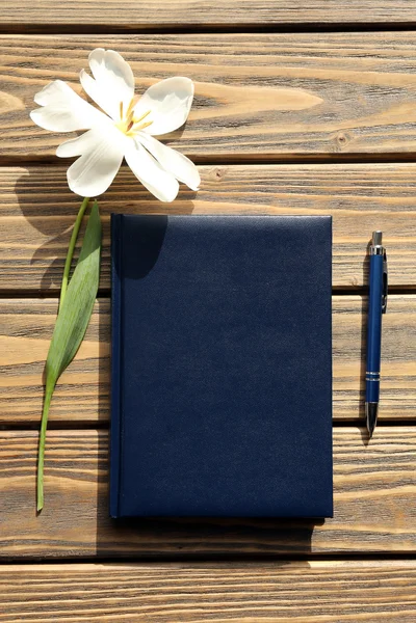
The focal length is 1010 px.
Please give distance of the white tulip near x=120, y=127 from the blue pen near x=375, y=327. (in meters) 0.225 m
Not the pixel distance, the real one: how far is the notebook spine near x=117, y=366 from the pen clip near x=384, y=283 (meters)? 0.195 m
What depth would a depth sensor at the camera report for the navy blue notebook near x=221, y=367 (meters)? 0.695 m
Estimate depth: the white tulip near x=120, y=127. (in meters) 0.697 m
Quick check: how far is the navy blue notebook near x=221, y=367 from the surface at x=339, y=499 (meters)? 0.125 m
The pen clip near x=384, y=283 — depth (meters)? 0.712 m
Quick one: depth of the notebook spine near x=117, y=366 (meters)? 0.693 m
